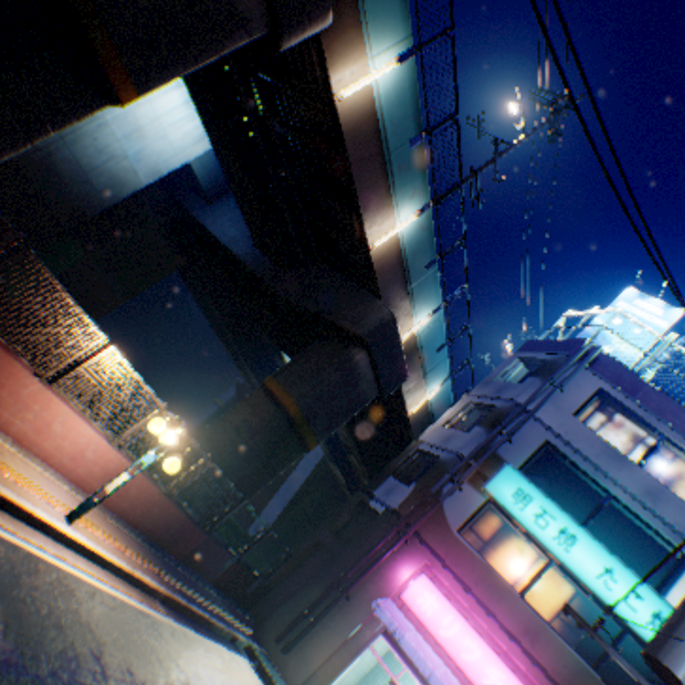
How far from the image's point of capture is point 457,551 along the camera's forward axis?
19.8 metres

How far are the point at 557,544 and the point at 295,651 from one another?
877 centimetres

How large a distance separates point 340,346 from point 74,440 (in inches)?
368

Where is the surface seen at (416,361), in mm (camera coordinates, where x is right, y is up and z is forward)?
(3040, -684, 23904)

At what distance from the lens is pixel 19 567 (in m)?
8.58

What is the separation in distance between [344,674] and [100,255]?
710 inches

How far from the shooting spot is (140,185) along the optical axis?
22.2 m

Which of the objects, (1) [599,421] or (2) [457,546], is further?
(1) [599,421]

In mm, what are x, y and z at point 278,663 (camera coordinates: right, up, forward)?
(-1803, -9612, 19188)

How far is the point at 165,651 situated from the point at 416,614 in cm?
982

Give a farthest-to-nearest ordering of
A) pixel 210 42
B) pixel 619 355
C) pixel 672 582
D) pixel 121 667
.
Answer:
pixel 619 355 → pixel 672 582 → pixel 210 42 → pixel 121 667

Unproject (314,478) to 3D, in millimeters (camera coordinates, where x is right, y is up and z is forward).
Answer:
(-2088, -11362, 52647)

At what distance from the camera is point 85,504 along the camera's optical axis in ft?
36.2

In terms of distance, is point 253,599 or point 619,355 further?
point 619,355

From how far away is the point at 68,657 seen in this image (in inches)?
316

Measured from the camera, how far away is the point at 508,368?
2573 centimetres

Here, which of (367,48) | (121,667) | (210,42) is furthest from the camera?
(367,48)

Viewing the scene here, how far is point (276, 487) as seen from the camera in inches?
2083

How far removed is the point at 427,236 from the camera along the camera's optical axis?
1941 cm

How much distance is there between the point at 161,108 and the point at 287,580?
17128mm

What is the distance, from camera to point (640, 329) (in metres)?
24.6

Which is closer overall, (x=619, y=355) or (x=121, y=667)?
(x=121, y=667)

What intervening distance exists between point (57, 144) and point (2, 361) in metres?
12.1
